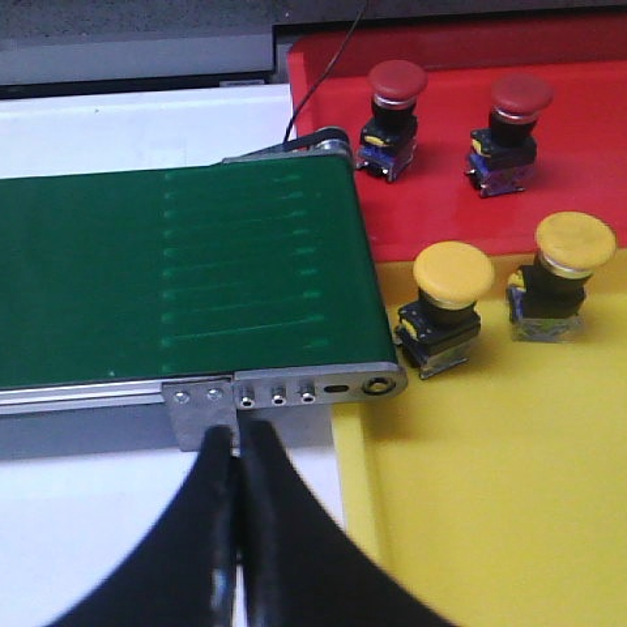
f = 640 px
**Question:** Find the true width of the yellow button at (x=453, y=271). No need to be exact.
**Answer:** 4cm.

